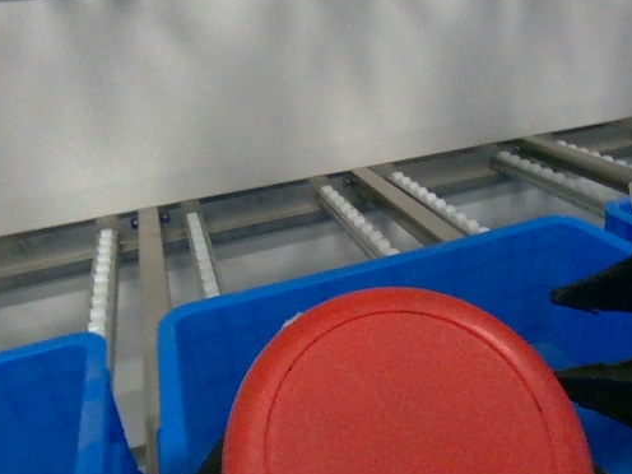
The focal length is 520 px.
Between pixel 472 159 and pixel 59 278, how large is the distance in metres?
0.969

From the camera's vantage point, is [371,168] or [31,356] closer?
[31,356]

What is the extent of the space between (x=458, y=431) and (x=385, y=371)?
1.3 cm

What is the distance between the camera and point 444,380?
76 millimetres

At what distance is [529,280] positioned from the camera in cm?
54.6

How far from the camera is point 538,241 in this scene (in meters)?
0.527

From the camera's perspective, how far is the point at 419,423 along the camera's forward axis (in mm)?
75

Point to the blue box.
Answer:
(414, 280)

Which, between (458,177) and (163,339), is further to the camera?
(458,177)

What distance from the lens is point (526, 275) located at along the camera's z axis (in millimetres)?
541

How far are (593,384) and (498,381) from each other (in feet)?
0.730

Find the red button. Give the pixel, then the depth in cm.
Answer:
(409, 417), 7.6 cm

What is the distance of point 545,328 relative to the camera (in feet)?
1.894

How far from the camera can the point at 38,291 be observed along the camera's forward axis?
994mm

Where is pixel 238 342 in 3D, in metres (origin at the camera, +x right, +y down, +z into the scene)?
(-0.068, 0.092, 0.454)

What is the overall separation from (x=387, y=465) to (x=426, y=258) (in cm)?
42.5

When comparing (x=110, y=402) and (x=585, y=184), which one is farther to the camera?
(x=585, y=184)

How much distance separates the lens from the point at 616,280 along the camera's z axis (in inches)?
12.36

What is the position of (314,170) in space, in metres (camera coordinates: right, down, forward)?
(-0.005, -0.150, 1.139)
